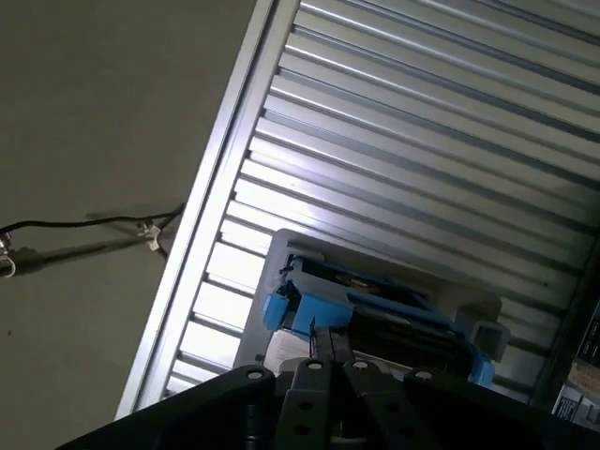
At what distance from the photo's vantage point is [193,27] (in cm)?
107.5

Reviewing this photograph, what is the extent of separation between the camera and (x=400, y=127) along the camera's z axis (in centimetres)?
33.2

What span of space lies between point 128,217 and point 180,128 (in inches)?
12.17

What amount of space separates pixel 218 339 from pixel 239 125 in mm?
197

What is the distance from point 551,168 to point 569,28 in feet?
0.402

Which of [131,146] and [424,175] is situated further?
[131,146]

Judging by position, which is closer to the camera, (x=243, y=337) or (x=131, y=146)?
(x=243, y=337)

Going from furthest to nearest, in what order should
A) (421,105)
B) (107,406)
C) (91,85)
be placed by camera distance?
(107,406), (91,85), (421,105)

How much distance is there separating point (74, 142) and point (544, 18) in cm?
119.3

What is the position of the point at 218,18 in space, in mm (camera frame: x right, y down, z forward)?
(-233, -616, 1069)

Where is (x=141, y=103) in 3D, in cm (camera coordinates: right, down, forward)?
(-46.9, -37.6, 109.4)

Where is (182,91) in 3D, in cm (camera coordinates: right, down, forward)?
(-34.4, -40.9, 108.8)

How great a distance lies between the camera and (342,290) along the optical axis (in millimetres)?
222

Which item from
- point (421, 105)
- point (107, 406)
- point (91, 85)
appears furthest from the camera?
point (107, 406)

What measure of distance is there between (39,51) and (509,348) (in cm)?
139.6

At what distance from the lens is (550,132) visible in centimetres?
32.9

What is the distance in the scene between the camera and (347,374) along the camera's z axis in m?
0.108

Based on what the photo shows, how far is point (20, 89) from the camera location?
1108 millimetres

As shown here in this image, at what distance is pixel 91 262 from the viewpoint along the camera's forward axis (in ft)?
3.839

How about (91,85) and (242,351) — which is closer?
(242,351)

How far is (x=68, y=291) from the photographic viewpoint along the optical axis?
1.178 meters

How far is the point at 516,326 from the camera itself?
34.0cm

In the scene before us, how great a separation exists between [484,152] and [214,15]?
1013mm
